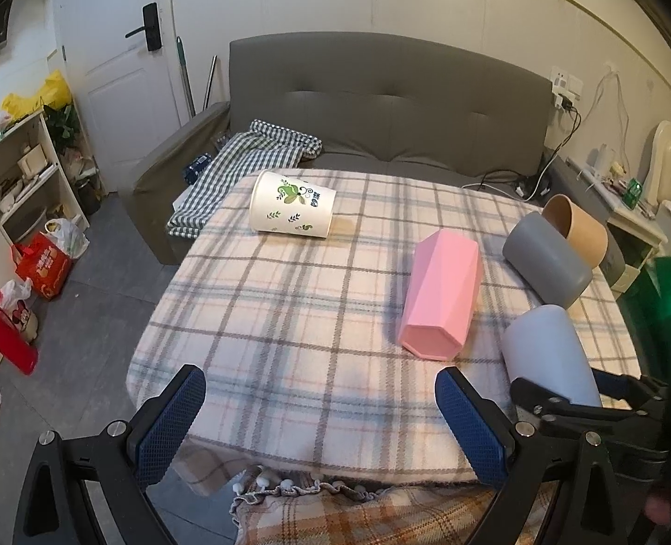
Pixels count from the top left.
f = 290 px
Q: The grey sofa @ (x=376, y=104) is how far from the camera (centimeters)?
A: 82.7 cm.
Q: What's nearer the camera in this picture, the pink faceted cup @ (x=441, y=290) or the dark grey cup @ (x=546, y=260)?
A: The pink faceted cup.
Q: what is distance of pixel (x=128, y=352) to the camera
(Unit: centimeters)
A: 73.0 cm.
